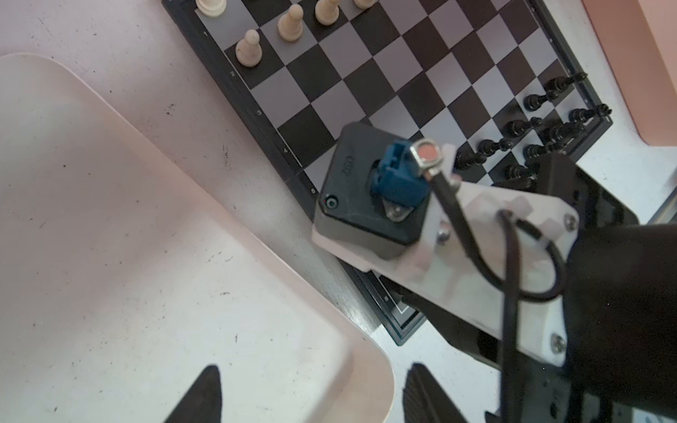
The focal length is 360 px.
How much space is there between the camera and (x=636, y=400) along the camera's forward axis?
12.1 centimetres

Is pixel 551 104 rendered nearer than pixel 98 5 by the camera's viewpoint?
No

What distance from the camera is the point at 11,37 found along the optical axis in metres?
0.187

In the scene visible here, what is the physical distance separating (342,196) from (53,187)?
0.187 m

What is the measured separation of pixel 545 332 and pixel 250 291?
162mm

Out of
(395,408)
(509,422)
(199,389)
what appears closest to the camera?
(199,389)

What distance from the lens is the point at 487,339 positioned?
0.479 ft

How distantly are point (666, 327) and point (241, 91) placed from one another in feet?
0.676

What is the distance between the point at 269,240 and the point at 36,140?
146 millimetres

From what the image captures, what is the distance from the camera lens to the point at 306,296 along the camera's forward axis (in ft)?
0.773

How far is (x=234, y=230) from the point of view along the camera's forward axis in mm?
225

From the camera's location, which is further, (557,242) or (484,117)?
(484,117)

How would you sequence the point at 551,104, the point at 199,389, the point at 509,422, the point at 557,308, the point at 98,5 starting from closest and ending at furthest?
1. the point at 199,389
2. the point at 509,422
3. the point at 557,308
4. the point at 98,5
5. the point at 551,104

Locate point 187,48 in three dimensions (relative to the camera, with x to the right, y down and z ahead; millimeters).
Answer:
(-99, -100, 219)

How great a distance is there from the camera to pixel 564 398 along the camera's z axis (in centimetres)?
13.5

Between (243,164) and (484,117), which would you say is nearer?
(243,164)

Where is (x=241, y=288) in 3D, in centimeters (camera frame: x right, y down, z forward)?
(-6.2, 4.5, 22.6)

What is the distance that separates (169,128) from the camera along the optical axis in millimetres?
215

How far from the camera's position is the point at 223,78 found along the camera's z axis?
20.5 cm

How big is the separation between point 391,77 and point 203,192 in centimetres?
14.5

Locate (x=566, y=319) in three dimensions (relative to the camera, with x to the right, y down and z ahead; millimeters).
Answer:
(76, 33, 129)

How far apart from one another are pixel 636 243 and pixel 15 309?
0.282 metres

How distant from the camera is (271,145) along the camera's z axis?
214mm
